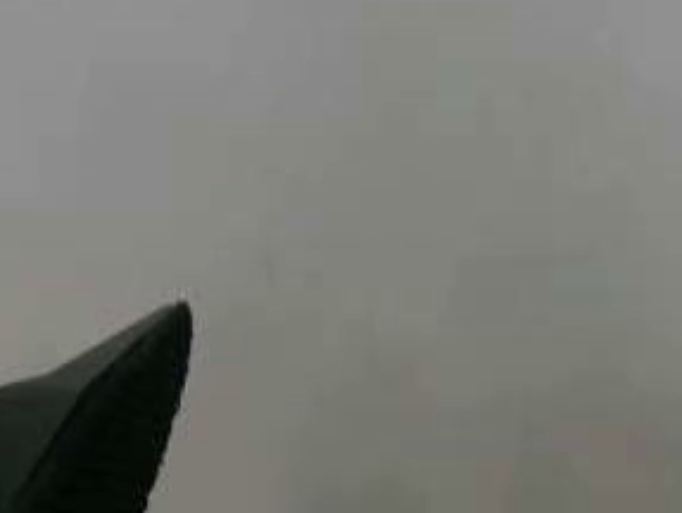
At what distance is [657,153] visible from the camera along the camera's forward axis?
40.8cm

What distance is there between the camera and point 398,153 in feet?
1.385

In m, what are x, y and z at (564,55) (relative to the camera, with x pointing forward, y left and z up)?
(0.404, -0.119, 0.079)

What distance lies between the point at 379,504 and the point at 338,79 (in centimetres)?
18.9

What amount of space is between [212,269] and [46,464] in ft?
1.170

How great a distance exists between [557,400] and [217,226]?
0.207m

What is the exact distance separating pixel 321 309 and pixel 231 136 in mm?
86

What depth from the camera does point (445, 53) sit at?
410mm

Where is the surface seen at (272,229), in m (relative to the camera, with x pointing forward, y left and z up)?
(0.437, 0.037, 0.010)

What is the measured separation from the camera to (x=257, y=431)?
1.511ft

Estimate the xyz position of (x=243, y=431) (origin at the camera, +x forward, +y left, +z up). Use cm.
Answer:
(46.1, 5.6, -7.8)

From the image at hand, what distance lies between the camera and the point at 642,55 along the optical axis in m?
0.400

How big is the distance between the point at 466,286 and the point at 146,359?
0.335 m

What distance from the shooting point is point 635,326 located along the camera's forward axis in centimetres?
42.6

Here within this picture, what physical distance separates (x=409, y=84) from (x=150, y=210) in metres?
0.151

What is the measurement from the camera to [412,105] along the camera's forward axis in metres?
0.417

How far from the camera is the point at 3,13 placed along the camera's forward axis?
42.9 centimetres

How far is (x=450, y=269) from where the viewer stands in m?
0.431
